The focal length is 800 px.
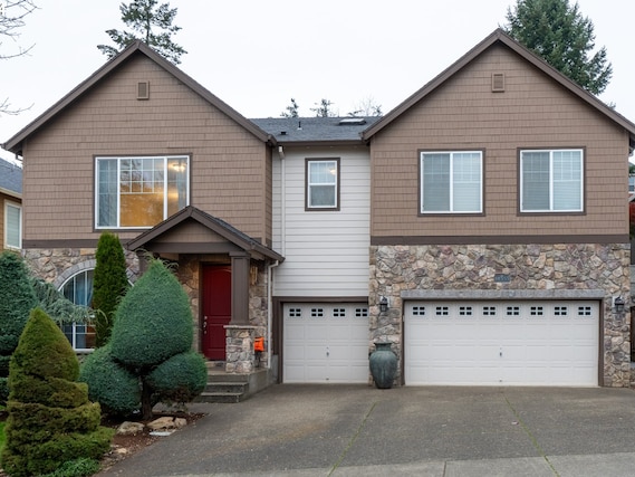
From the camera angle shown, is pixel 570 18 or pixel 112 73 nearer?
pixel 112 73

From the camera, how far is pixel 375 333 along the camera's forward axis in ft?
55.1

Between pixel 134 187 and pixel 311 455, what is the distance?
9.08m

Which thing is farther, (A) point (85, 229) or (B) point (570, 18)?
(B) point (570, 18)

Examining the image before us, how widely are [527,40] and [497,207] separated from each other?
2220cm

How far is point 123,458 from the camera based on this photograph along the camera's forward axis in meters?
10.2

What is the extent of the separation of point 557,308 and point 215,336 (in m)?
7.26

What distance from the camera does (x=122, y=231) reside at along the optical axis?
17.2 metres

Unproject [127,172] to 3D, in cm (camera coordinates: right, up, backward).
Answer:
(-411, 143, -1732)

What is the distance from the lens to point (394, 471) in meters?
9.03

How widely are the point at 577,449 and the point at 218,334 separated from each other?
931 centimetres

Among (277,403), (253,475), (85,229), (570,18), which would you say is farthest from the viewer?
(570,18)

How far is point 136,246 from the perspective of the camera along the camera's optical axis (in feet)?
52.1

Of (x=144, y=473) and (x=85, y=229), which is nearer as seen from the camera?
(x=144, y=473)

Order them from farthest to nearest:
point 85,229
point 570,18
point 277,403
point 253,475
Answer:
point 570,18
point 85,229
point 277,403
point 253,475

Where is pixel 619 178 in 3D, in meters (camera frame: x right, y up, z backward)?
(6.18, 1.23, -16.38)

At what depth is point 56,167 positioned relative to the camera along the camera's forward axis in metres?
17.4

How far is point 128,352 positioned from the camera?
464 inches

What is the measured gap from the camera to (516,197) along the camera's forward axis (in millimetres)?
16557

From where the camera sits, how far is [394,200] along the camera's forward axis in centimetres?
1682

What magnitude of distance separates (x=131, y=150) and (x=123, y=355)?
670 centimetres

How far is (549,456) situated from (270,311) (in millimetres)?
8923

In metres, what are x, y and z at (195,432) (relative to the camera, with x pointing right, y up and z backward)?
(-1.77, -2.83, -11.65)
